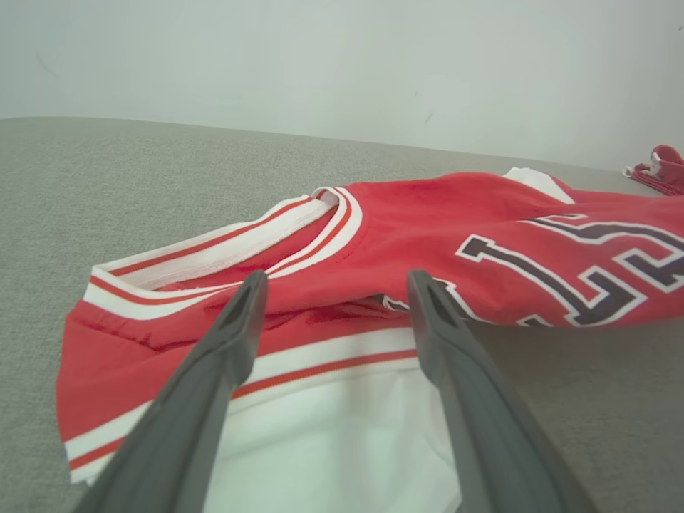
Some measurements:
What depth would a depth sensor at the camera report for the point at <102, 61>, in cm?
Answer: approximately 47.4 cm
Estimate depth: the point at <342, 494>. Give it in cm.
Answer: approximately 13.1 cm
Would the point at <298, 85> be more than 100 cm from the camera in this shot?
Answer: no
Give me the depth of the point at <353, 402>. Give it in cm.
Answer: approximately 14.9 cm
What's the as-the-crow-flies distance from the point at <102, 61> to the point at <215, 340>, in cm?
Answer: approximately 59.0 cm
